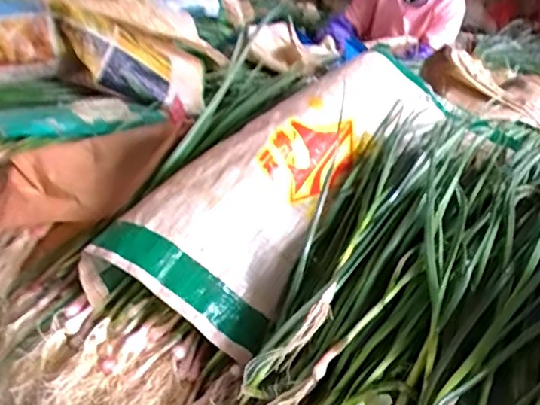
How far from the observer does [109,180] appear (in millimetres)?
757

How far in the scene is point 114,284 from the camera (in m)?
0.62

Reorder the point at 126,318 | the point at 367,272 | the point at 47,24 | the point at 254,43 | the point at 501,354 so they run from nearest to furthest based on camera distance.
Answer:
the point at 501,354 < the point at 367,272 < the point at 126,318 < the point at 47,24 < the point at 254,43

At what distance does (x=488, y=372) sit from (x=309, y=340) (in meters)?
0.15

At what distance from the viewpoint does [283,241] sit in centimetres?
61.6

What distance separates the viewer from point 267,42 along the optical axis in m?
1.48

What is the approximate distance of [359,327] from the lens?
0.50 metres

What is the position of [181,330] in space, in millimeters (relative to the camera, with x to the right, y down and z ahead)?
(-89, 130, 591)

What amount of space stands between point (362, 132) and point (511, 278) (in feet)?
0.86

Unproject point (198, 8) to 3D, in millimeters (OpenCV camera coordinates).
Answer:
(-236, -640, 1927)

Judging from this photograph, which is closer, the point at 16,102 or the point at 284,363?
the point at 284,363

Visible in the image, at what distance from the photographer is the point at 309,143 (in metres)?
0.67

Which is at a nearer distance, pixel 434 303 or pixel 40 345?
pixel 434 303

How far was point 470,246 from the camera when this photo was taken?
0.54 m

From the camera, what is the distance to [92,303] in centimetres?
60.6

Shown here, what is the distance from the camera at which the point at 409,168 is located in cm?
63.7

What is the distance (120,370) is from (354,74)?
0.44 meters

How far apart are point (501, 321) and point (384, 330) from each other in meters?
0.09

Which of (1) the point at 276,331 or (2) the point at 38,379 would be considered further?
(2) the point at 38,379

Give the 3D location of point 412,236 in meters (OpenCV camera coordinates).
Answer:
(0.137, 0.033, 0.565)

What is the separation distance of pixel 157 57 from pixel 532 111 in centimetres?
68.5

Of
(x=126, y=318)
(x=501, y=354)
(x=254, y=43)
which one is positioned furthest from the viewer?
(x=254, y=43)

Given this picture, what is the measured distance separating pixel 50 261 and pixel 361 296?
0.38 m
